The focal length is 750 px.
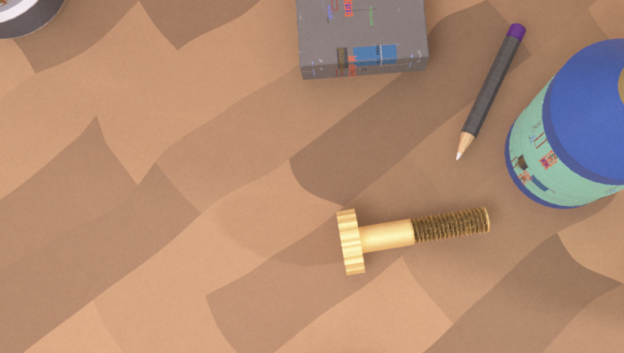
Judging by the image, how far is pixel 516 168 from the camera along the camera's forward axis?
0.44 metres

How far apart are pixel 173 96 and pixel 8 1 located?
11.3 centimetres

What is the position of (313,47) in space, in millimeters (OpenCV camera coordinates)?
(1, -78, 454)

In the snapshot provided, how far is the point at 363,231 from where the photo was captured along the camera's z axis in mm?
438

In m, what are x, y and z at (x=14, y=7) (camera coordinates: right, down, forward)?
(-0.184, -0.104, 0.464)

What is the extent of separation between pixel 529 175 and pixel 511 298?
0.08 meters

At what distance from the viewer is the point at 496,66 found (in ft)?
1.53

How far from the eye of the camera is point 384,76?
47.9 centimetres

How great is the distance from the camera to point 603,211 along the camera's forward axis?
1.501 ft

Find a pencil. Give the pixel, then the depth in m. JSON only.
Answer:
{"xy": [491, 86], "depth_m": 0.464}

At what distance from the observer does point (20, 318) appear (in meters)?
0.47

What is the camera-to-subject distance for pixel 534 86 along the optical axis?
47.3 centimetres

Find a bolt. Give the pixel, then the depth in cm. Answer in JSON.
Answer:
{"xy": [403, 233], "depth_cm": 43.5}

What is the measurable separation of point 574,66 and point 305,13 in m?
0.17

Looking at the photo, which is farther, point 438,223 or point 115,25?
point 115,25

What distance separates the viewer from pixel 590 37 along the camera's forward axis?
47.6cm

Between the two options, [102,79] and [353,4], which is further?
[102,79]

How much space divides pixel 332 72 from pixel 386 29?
0.142ft
